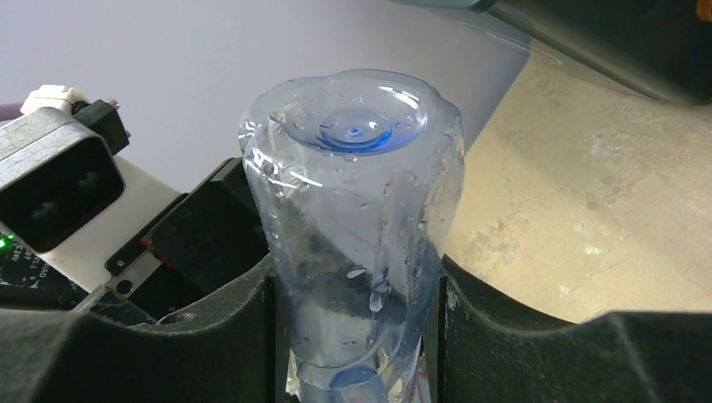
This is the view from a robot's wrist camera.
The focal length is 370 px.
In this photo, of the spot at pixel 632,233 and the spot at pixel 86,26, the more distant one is the spot at pixel 86,26.
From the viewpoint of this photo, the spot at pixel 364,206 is 9.9 cm away.
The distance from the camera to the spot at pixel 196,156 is 66.4 cm.
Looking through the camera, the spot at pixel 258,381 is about 8.0 cm away.
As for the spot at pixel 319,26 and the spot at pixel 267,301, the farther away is the spot at pixel 319,26.
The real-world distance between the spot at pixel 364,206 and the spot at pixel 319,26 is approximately 55.2 cm.
